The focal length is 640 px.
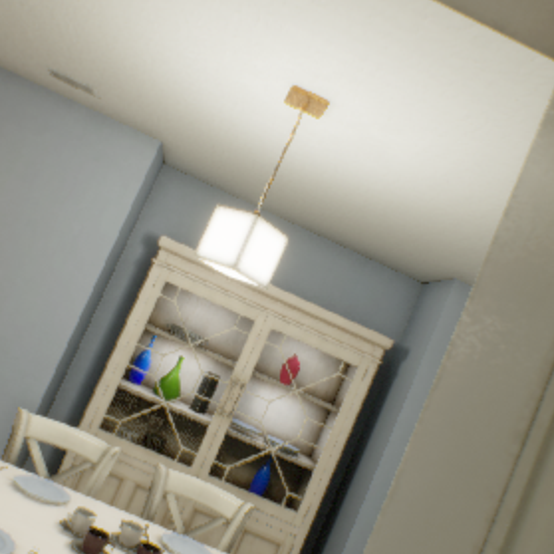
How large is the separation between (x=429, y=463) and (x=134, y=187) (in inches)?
126

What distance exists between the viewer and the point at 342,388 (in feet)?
13.5

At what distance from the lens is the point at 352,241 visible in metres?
4.10

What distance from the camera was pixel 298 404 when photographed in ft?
13.6

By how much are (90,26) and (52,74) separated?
2.99ft

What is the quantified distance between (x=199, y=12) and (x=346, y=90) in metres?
0.53

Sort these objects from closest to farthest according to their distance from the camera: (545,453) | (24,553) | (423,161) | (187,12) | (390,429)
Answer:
(545,453), (24,553), (187,12), (423,161), (390,429)

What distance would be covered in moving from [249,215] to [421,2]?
86 cm

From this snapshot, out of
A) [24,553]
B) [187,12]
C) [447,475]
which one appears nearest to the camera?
[447,475]

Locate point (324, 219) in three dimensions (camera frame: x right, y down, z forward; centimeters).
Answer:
(28, -34, 386)

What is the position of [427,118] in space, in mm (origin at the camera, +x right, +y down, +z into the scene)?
(479, -507, 2081)

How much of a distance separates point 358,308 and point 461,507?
3.74 metres

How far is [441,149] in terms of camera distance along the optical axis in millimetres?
2265

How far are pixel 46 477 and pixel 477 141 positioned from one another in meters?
2.18

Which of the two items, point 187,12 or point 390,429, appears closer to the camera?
point 187,12

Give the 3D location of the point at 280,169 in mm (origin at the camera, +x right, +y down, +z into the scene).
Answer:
(12, -543, 3267)

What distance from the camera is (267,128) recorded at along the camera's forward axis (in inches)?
109

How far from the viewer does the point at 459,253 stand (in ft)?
11.1

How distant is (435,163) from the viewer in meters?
2.40

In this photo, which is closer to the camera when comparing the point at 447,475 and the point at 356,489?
the point at 447,475

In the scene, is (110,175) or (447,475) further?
(110,175)

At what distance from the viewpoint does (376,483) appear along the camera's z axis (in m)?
3.76

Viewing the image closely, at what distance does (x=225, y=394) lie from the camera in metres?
3.68
